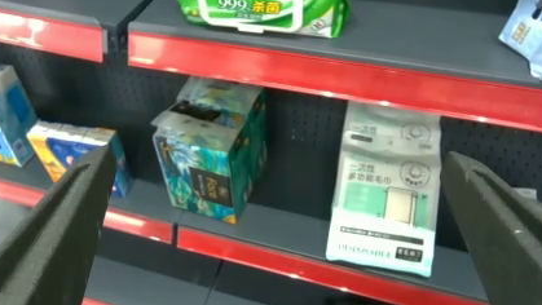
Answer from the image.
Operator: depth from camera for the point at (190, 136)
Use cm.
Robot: Depth: 64.5 cm.
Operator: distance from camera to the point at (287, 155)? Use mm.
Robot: That's 858 mm.
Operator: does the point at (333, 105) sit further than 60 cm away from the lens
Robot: Yes.
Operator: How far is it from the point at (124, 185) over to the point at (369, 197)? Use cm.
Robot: It's about 44.3 cm.
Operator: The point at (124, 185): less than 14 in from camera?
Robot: No.
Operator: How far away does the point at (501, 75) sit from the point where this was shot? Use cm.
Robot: Close to 43.4 cm.
